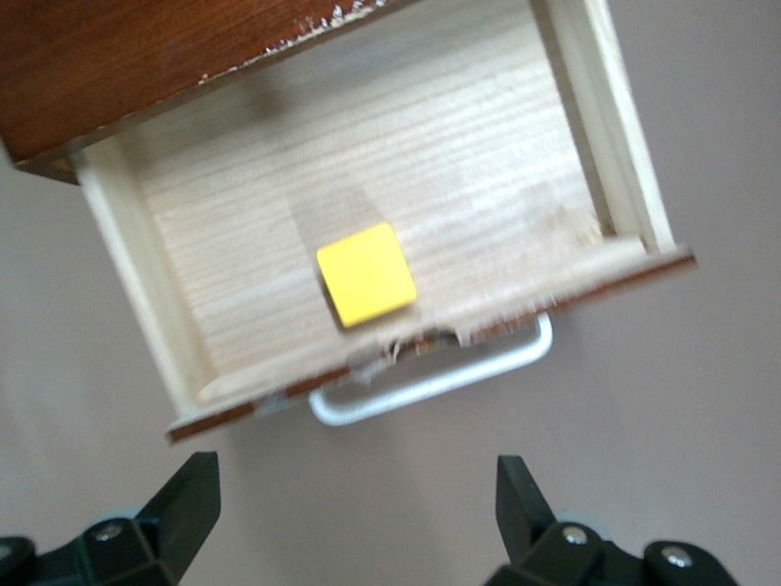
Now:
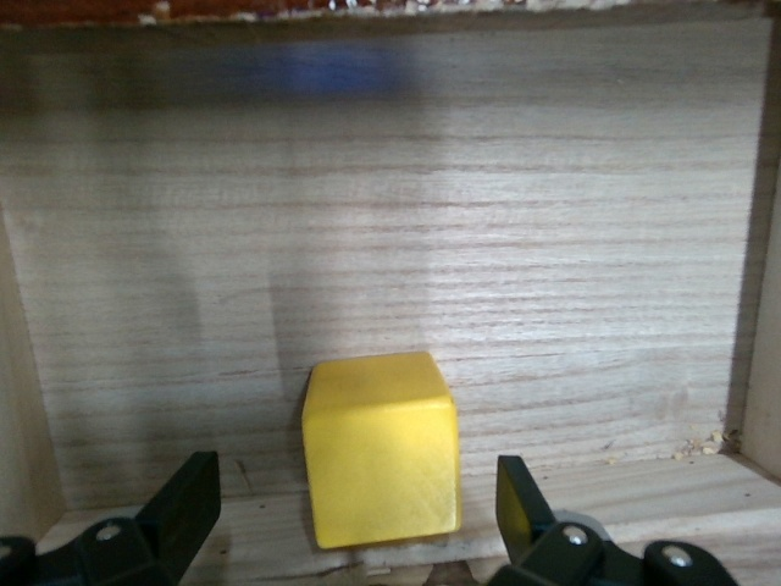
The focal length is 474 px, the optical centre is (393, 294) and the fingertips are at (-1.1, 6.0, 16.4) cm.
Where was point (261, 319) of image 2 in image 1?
[292, 233]
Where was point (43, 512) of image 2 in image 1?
[208, 370]
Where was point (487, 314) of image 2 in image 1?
[416, 193]
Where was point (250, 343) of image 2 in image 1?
[290, 249]
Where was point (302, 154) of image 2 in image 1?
[288, 137]
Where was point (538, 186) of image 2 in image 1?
[420, 111]
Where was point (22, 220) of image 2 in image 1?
[162, 217]
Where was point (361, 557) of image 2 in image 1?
[375, 336]
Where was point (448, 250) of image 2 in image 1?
[381, 164]
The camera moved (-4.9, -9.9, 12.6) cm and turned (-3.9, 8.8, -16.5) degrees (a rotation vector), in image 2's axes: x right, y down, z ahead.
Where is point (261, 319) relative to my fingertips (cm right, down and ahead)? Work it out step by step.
Same point in image 1: (292, 233)
Lens distortion: small
With the camera's turn undone = (292, 233) rotated by (3.9, -8.8, 16.5) degrees = (240, 158)
Shift in y = 158 - 319 = -161 px
Pixels from centre = 158 - 294 = -136 px
Depth = (focal length * move down - pixels from centre * move ahead) / shift = (474 * (-9.9) - (-136) * 12.6) / (-161) = (-4692.6 - (-1713.6)) / (-161) = -2979 / (-161) = 18.5 cm
Right of the camera = (x - centre x) * depth / focal length = (261 - 393) * 18.5 / 474 = -5.2 cm
Down from the camera = (y - centre y) * depth / focal length = (319 - 294) * 18.5 / 474 = 1.0 cm
Offset = (right, down, depth) - fingertips = (-5.2, 1.0, 18.5) - (-1.1, 6.0, 16.4) = (-4.1, -5.0, 2.1) cm
Would closing now pinch that exact spot? no
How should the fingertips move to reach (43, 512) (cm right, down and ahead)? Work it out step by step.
Same point in image 1: (208, 370)
Lens distortion: small
With the camera's turn undone = (208, 370) rotated by (3.9, -8.8, 16.5) degrees = (109, 272)
Shift in y = 272 - 512 = -240 px
Pixels from centre = 272 - 294 = -22 px
Depth = (focal length * move down - pixels from centre * move ahead) / shift = (474 * (-9.9) - (-22) * 12.6) / (-240) = (-4692.6 - (-277.2)) / (-240) = -4415.4 / (-240) = 18.4 cm
Right of the camera ≈ -13.8 cm
Down from the camera ≈ 8.5 cm
Offset = (right, down, depth) - fingertips = (-13.8, 8.5, 18.4) - (-1.1, 6.0, 16.4) = (-12.7, 2.5, 2.0) cm
Would closing now pinch that exact spot? no
